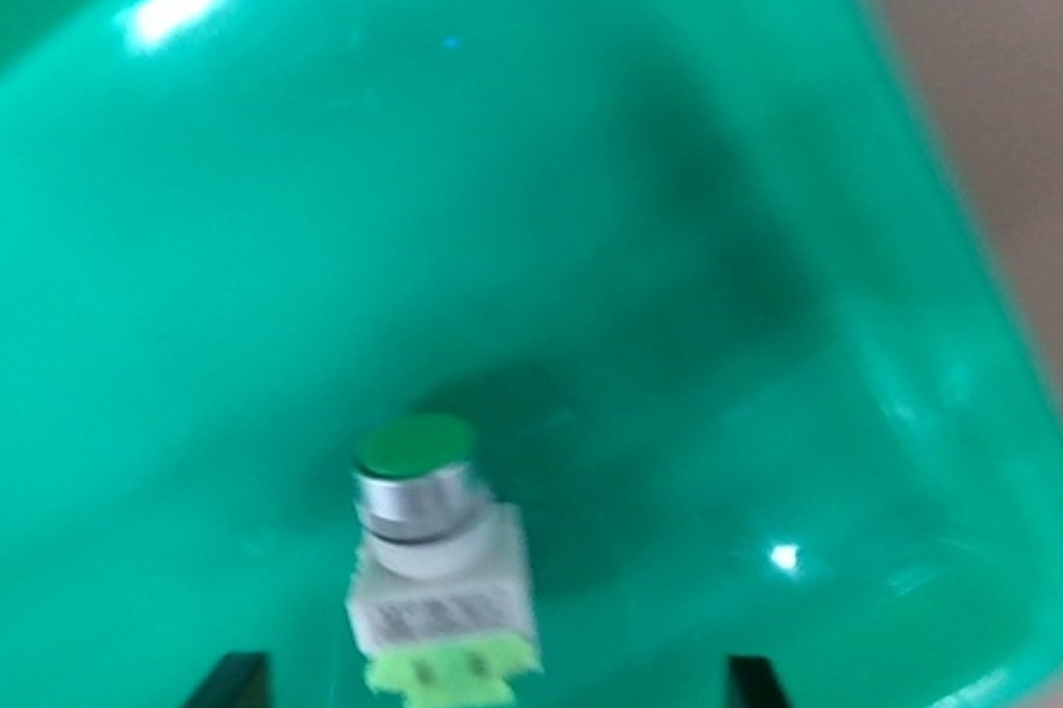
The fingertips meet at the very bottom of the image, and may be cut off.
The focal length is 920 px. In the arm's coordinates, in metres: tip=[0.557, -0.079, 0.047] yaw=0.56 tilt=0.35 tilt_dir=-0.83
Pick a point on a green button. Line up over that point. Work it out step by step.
Green button: pixel (436, 569)
Going straight down, the gripper lands at: (497, 607)
Offset right in the image ≈ -0.012 m
Offset up in the image ≈ 0.007 m
Image right, in the arm's axes = (cos(yaw), sin(yaw)) = (cos(0.56), sin(0.56)) = (0.847, 0.531)
Image up, in the arm's axes = (-sin(yaw), cos(yaw)) = (-0.531, 0.847)
Move = offset right × image right + offset up × image up = -0.012 × (0.847, 0.531) + 0.007 × (-0.531, 0.847) = (-0.014, 0.000) m
New position = tip + move = (0.557, -0.079) + (-0.014, 0.000) = (0.543, -0.079) m
Length of the move = √((-0.014)² + 0.000²) = 0.014 m
Lined up already (within 0.02 m)? 0.014 < 0.02, so yes
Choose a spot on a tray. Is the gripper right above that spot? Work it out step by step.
Tray: pixel (76, 237)
Going straight down, the gripper lands at: (497, 607)
Offset right in the image ≈ -0.078 m
Offset up in the image ≈ 0.071 m
Image right, in the arm's axes = (cos(yaw), sin(yaw)) = (cos(0.56), sin(0.56)) = (0.847, 0.531)
Image up, in the arm's axes = (-sin(yaw), cos(yaw)) = (-0.531, 0.847)
Move = offset right × image right + offset up × image up = -0.078 × (0.847, 0.531) + 0.071 × (-0.531, 0.847) = (-0.104, 0.019) m
New position = tip + move = (0.557, -0.079) + (-0.104, 0.019) = (0.453, -0.060) m
Length of the move = √((-0.104)² + 0.019²) = 0.106 m
Lined up (within 0.02 m)? 0.106 ≥ 0.02, so no
